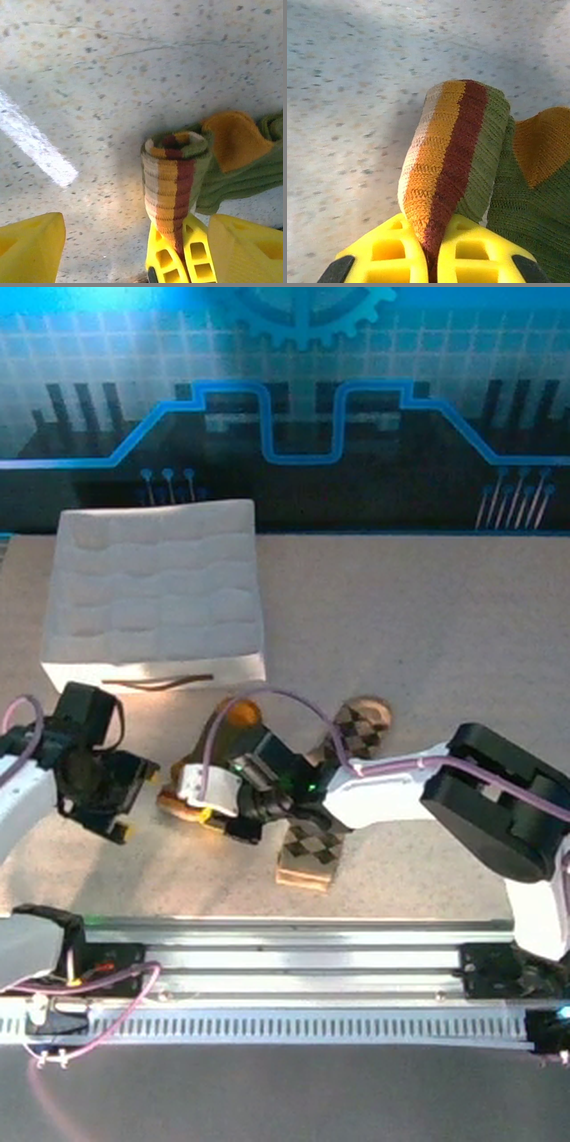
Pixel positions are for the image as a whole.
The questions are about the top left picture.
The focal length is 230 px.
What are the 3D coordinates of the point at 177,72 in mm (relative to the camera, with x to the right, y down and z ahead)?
(21, -40, 133)

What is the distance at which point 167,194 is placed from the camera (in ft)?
0.444

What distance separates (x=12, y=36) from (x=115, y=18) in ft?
0.156

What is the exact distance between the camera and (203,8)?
117 millimetres

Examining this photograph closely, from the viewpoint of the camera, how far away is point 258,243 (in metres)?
0.069

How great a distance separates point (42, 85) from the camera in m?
0.114

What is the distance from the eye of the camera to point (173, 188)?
0.132 metres

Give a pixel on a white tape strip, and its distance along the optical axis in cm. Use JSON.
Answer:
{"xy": [9, 121], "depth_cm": 11.9}

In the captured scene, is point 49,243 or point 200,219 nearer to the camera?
point 49,243

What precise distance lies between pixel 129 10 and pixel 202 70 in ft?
0.181

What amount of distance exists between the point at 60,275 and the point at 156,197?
0.483ft

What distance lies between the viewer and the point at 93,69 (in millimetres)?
118

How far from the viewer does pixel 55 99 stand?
120 millimetres

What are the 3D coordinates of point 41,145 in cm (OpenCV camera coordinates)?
(-5.9, 0.3, 13.3)

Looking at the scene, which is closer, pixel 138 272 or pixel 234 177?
pixel 234 177

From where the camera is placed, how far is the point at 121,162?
0.158 metres

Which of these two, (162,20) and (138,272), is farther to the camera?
(138,272)

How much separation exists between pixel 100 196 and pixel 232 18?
141 millimetres
